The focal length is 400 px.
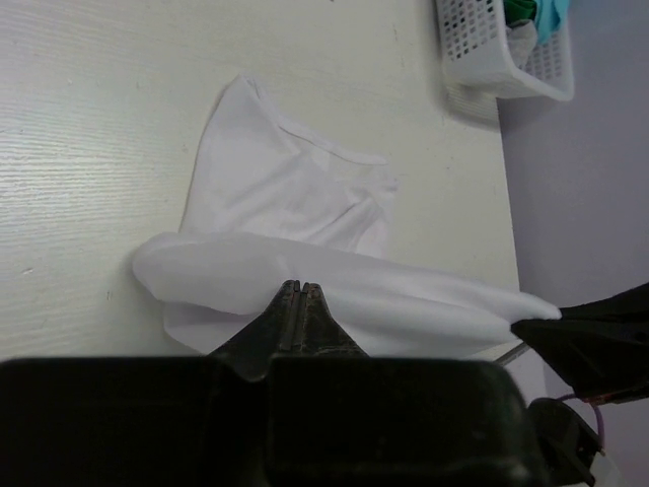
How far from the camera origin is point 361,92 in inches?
17.75

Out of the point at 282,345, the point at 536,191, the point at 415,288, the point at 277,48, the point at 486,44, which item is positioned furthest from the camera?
the point at 536,191

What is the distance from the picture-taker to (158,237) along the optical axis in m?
0.282

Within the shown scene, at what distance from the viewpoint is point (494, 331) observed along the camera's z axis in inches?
10.65

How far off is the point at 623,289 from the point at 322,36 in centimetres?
59.6

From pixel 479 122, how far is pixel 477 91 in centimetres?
4.9

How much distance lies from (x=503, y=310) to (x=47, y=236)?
304mm

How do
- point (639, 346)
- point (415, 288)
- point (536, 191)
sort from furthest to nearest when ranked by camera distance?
point (536, 191) → point (639, 346) → point (415, 288)

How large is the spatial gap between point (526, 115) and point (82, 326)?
741mm

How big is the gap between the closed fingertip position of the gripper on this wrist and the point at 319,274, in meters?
0.073

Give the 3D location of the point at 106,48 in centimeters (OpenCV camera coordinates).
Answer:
(-14.7, -13.9, 27.6)

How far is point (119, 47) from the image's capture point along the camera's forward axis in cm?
28.1

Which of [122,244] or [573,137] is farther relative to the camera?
[573,137]

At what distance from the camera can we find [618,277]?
62.5 centimetres

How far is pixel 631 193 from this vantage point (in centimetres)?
60.3

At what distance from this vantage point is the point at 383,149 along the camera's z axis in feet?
1.541

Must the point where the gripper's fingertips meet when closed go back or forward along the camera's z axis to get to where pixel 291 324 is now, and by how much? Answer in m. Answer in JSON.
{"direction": "back", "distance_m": 0.048}

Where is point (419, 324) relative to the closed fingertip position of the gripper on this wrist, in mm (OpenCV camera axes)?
(65, 28, 84)

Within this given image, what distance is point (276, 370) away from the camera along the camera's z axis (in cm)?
4.1

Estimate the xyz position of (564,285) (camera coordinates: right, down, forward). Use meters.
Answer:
(0.427, 0.066, 0.681)

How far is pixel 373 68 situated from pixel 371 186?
143mm

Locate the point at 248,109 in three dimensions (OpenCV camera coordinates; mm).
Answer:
(-60, -122, 350)

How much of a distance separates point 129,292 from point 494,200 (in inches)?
22.65

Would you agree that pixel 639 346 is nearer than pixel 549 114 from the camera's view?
Yes

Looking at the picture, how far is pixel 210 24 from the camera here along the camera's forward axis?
330mm

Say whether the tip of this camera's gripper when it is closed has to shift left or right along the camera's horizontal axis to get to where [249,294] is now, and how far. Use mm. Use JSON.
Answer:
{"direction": "left", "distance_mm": 30}
